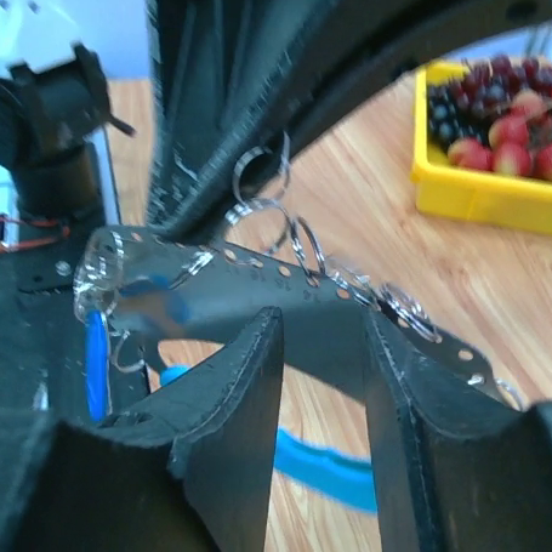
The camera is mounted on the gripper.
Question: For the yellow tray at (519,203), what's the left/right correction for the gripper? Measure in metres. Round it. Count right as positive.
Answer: 0.19

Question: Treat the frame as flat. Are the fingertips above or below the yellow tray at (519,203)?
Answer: below

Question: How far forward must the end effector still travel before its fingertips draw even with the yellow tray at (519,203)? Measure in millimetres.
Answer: 278

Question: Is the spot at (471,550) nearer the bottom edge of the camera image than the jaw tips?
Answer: yes

